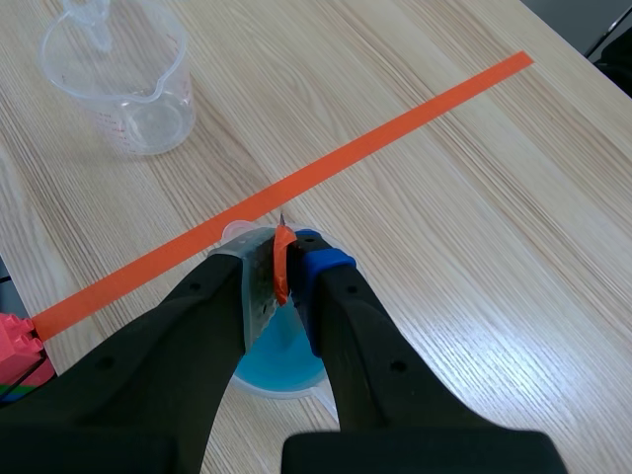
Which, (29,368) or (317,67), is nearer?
(29,368)

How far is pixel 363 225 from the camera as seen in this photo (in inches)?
12.81

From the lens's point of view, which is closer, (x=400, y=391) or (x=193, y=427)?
(x=400, y=391)

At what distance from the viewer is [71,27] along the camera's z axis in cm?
26.7

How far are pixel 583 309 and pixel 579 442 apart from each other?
104 millimetres

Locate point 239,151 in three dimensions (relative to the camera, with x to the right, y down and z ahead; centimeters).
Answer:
(-7.2, -7.3, 33.8)

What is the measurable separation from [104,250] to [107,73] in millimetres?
144

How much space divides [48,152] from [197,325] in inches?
12.67

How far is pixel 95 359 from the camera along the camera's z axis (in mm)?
64

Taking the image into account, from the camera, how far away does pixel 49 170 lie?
12.22 inches

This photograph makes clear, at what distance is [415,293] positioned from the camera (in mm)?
309

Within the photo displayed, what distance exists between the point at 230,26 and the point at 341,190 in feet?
0.706

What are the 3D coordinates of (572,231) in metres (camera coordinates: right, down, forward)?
(0.228, -0.003, 0.349)

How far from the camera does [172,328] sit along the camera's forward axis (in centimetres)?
7.3

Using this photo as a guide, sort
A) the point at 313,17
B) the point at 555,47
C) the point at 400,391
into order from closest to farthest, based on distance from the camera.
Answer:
the point at 400,391 → the point at 313,17 → the point at 555,47

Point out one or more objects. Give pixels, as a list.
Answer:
- cup (238, 230)

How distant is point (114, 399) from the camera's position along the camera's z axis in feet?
0.185

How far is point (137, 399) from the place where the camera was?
0.062m
